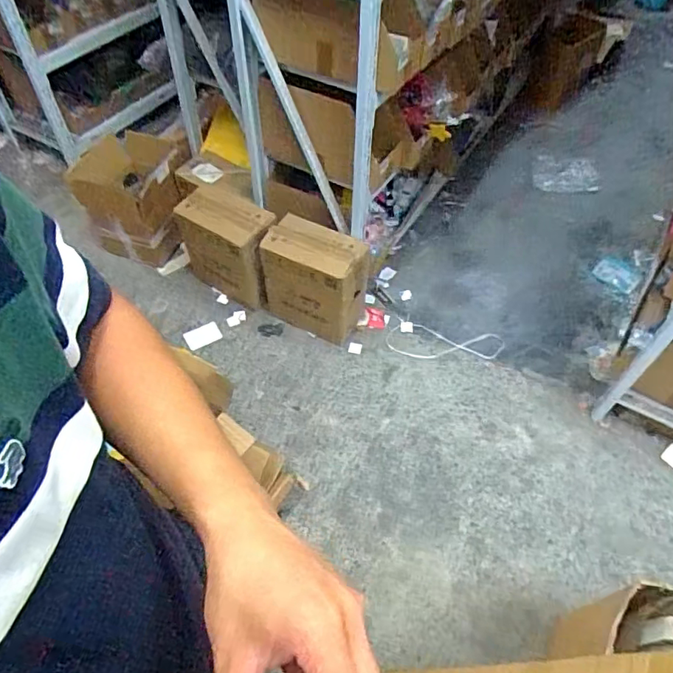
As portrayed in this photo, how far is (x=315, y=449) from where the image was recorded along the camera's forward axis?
5.431 feet

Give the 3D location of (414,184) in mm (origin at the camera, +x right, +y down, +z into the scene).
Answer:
(314, -615, 2158)

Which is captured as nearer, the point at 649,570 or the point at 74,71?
the point at 649,570

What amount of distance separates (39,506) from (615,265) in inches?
89.05

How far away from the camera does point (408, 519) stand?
1.530 m

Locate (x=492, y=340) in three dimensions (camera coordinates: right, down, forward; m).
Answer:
(0.557, 0.014, 1.906)

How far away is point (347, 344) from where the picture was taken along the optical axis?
1857 mm

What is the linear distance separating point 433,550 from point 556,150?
1.991 m

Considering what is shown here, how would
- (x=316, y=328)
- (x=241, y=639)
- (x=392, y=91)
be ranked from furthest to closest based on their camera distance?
(x=316, y=328)
(x=392, y=91)
(x=241, y=639)

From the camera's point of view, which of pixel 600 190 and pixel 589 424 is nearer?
pixel 589 424

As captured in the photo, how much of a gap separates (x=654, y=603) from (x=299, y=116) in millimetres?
1495

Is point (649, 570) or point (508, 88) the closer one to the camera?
point (649, 570)

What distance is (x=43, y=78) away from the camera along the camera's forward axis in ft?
7.105

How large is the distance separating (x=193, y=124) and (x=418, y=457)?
1460 millimetres

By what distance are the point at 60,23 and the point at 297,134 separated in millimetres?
1324

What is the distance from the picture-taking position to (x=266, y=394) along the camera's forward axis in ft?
5.742

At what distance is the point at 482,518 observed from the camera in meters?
1.525

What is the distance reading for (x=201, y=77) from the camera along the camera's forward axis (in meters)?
1.902

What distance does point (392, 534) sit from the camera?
4.966ft

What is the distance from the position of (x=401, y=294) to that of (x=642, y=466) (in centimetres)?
94.2

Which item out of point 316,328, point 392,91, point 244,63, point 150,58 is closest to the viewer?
point 392,91

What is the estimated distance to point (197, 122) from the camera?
6.627 ft

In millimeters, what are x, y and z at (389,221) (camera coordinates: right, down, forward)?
(193, -422, 1954)
